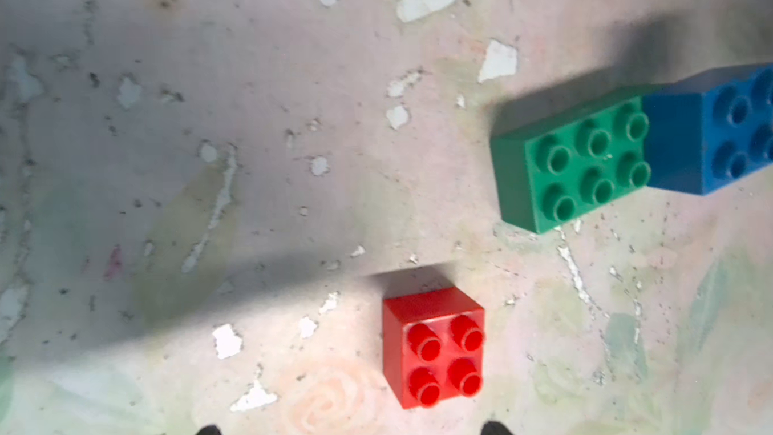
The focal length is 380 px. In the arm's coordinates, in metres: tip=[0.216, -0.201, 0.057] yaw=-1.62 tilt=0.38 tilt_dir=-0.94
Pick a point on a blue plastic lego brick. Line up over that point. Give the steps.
Blue plastic lego brick: at (711, 140)
Where the gripper would land: (314, 334)
Gap right in the picture ≈ 0.120 m
Gap up in the picture ≈ 0.063 m
Picture right, in the arm's axes = (cos(yaw), sin(yaw)) = (cos(-1.62), sin(-1.62)) = (-0.049, -0.999)
Picture up, in the arm's axes = (-sin(yaw), cos(yaw)) = (0.999, -0.049)
Move = gap right × picture right + gap up × picture up = 0.120 × (-0.049, -0.999) + 0.063 × (0.999, -0.049) = (0.057, -0.123) m
Goal = tip + move = (0.216, -0.201) + (0.057, -0.123) = (0.273, -0.324) m
Distance to move = √(0.057² + (-0.123)²) = 0.136 m
Lined up before the move (within 0.02 m)? 0.136 ≥ 0.02, so no
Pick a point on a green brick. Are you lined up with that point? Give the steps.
Green brick: at (570, 164)
Where the gripper would land: (314, 334)
Gap right in the picture ≈ 0.085 m
Gap up in the picture ≈ 0.054 m
Picture right, in the arm's axes = (cos(yaw), sin(yaw)) = (cos(-1.62), sin(-1.62)) = (-0.049, -0.999)
Picture up, in the arm's axes = (-sin(yaw), cos(yaw)) = (0.999, -0.049)
Move = gap right × picture right + gap up × picture up = 0.085 × (-0.049, -0.999) + 0.054 × (0.999, -0.049) = (0.050, -0.088) m
Goal = tip + move = (0.216, -0.201) + (0.050, -0.088) = (0.266, -0.289) m
Distance to move = √(0.050² + (-0.088)²) = 0.101 m
Lined up (within 0.02 m)? 0.101 ≥ 0.02, so no
